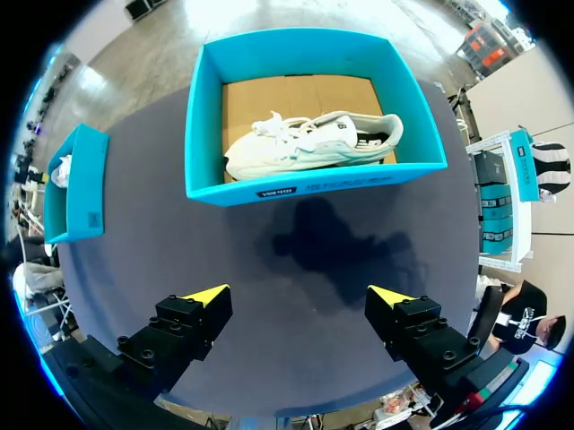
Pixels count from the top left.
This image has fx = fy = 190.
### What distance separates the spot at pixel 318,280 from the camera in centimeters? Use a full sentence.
The distance between the lens and the spot at pixel 318,280 is 34.5 centimeters.

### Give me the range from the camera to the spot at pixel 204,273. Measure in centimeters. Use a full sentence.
From where the picture was taken, the spot at pixel 204,273 is about 33.0 centimeters away.

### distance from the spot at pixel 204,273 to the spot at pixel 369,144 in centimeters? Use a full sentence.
The distance from the spot at pixel 204,273 to the spot at pixel 369,144 is 39.9 centimeters.

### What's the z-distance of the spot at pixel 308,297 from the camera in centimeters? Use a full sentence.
The spot at pixel 308,297 is at a depth of 34.3 centimeters.

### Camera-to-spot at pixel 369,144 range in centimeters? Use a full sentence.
The camera is separated from the spot at pixel 369,144 by 30.7 centimeters.

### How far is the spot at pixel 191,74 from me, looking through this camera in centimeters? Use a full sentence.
From the look of it, the spot at pixel 191,74 is 32.8 centimeters from the camera.

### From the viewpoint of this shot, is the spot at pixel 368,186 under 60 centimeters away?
yep

